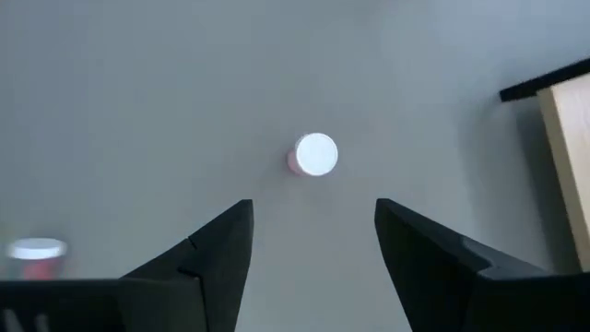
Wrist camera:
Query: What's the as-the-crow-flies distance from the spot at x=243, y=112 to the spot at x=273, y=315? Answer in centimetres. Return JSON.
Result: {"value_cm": 16.3}
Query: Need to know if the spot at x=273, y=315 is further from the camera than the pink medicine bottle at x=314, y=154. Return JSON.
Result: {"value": true}
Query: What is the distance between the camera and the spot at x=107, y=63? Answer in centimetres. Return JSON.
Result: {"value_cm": 22.9}
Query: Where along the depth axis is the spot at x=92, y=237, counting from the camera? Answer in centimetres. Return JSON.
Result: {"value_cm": 22.0}
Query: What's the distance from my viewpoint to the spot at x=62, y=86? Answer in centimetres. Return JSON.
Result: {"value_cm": 22.4}
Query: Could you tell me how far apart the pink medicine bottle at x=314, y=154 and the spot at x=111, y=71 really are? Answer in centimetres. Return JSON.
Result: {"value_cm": 17.4}
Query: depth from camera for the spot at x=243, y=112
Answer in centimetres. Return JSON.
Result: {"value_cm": 24.1}
